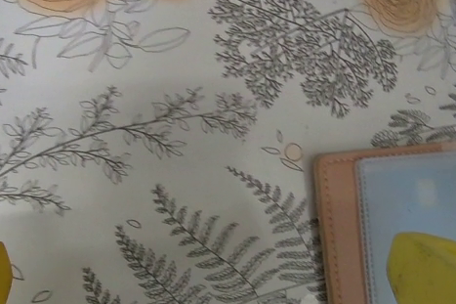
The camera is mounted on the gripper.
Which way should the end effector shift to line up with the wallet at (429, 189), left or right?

The wallet at (429, 189)? right.

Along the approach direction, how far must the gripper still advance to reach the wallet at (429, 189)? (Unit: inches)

Estimated 2.2 inches.

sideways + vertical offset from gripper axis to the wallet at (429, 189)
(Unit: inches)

Move the gripper 3.8 inches to the right and 0.9 inches down.

